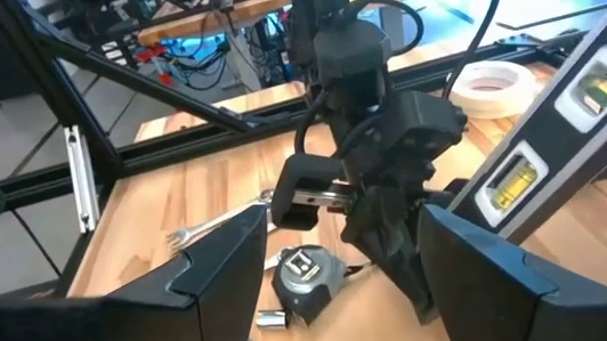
distance from camera to the spot at 396,338? Give it in inches. Digits only. Answer: 12.0
please estimate depth for the spot at 135,37
Give it in inches. Digits only. Answer: 68.1
Of the spot at 124,78 and the spot at 393,178, which sits deeper in the scene? Answer: spot at 124,78
please estimate depth for the spot at 25,92
Give it in inches. Digits only. Answer: 151.5
Looking at this photo, what's the depth of the spot at 158,37? Give it in inches. Digits only. Answer: 65.6
Depth reading at the spot at 145,170? Give it in inches. Digits only. Answer: 23.6
Let me check the distance from the spot at 135,37 to the spot at 158,37. Give it in inches. Digits only. Answer: 5.8
